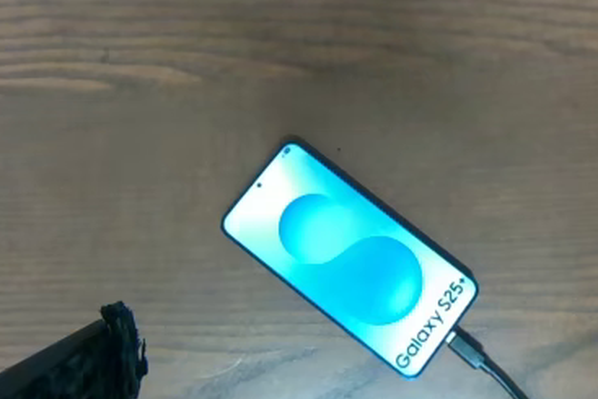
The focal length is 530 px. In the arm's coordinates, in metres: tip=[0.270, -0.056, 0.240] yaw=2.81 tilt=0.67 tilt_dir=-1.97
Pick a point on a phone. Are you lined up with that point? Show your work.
Phone: pixel (339, 246)
Where the gripper would land, going straight down: (350, 302)
Error right in the image ≈ -0.008 m
Error up in the image ≈ 0.034 m
Image right, in the arm's axes = (cos(yaw), sin(yaw)) = (cos(2.81), sin(2.81)) = (-0.946, 0.326)
Image up, in the arm's axes = (-sin(yaw), cos(yaw)) = (-0.326, -0.946)
Move = error right · image right + error up · image up = -0.008 · (-0.946, 0.326) + 0.034 · (-0.326, -0.946) = (-0.004, -0.035) m
Target = tip + move = (0.270, -0.056) + (-0.004, -0.035) = (0.266, -0.091) m
Distance to move = √((-0.004)² + (-0.035)²) = 0.035 m
Lined up (within 0.02 m)? 0.035 ≥ 0.02, so no
